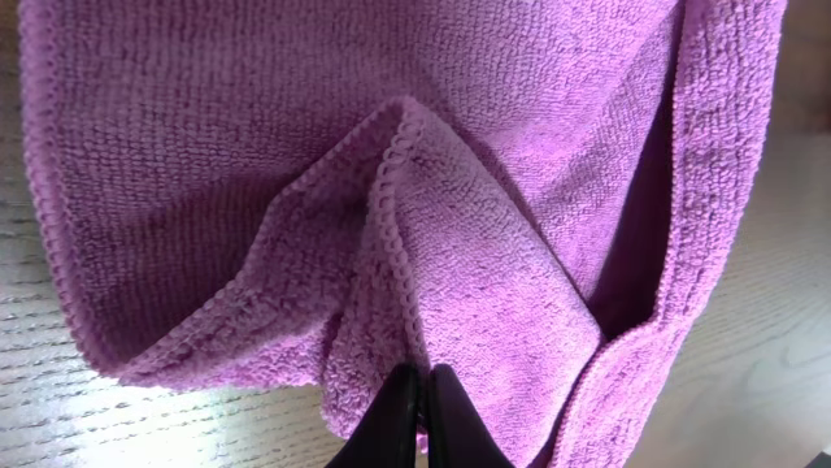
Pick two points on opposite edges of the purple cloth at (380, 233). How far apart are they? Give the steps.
Physical size ~ 20.6 cm
Endpoints: (43, 233), (734, 233)
Apparent size = 734 - 43 = 691 px
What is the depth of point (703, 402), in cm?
31.6
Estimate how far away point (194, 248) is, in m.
0.100
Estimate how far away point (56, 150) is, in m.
0.080
